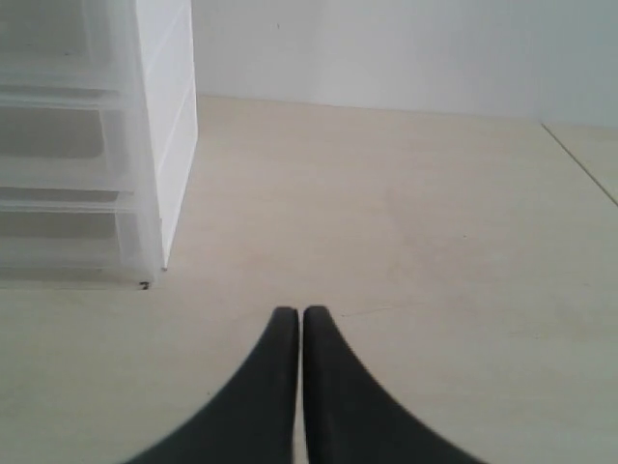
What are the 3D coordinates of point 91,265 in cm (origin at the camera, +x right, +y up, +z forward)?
(-16.0, -4.0, 35.5)

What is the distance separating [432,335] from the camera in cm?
32.9

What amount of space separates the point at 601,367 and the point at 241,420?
0.33 m

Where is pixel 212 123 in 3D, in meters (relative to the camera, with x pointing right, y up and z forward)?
(-0.116, 0.108, 0.583)

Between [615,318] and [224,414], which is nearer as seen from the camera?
[224,414]

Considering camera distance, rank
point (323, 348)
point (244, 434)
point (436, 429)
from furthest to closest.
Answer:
1. point (436, 429)
2. point (323, 348)
3. point (244, 434)

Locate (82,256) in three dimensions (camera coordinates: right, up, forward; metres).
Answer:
(-0.166, -0.034, 0.355)

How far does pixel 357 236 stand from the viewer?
0.42 m

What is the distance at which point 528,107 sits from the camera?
0.67 m

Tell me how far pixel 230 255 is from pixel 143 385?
126 mm

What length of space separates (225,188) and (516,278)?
0.889 ft

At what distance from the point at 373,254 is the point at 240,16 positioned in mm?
367

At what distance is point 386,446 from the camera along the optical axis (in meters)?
0.06

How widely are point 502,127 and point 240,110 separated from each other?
353mm

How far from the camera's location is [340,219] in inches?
17.22

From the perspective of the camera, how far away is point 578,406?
0.958ft

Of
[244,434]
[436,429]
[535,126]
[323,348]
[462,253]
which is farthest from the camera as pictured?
[535,126]

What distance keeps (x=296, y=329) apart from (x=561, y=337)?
0.30m

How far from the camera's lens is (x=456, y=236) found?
43.0cm

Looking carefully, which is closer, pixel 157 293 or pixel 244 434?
pixel 244 434

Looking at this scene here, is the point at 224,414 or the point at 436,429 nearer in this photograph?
the point at 224,414

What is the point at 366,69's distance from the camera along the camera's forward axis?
635 millimetres

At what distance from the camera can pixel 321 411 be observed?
74mm
